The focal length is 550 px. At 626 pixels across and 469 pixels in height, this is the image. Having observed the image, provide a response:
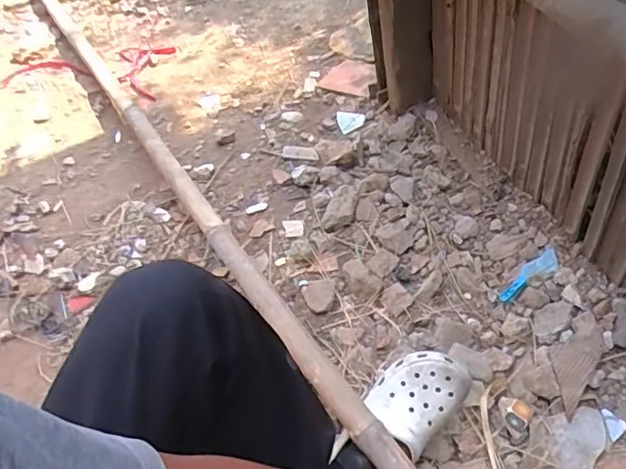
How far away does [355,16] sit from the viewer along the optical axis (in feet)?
4.664

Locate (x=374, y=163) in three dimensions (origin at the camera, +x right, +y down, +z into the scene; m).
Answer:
(0.128, -0.144, 1.114)

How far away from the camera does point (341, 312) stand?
93.3 centimetres

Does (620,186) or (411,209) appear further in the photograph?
(411,209)

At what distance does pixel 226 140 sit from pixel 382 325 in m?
0.577

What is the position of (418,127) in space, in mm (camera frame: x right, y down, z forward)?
(225, -225, 1152)

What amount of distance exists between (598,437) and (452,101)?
700mm

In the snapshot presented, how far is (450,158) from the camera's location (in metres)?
1.077

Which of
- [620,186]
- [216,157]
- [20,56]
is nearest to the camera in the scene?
[620,186]

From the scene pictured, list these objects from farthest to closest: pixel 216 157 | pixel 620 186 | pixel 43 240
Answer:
pixel 43 240, pixel 216 157, pixel 620 186

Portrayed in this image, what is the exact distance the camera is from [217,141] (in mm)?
1239

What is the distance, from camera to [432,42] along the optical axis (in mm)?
1090

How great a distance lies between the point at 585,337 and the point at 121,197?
94.6cm

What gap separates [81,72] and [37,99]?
12.0 cm

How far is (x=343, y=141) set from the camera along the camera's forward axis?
3.830 feet

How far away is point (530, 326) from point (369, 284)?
27.3cm

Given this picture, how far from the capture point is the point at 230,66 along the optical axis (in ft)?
4.600

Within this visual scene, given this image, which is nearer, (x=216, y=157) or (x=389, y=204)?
(x=389, y=204)

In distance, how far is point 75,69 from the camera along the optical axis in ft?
4.749

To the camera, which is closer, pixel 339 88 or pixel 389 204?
pixel 389 204

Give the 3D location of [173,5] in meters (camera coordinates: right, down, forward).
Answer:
(-0.371, -0.618, 1.565)

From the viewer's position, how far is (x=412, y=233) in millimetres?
977

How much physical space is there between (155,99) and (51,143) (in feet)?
0.823
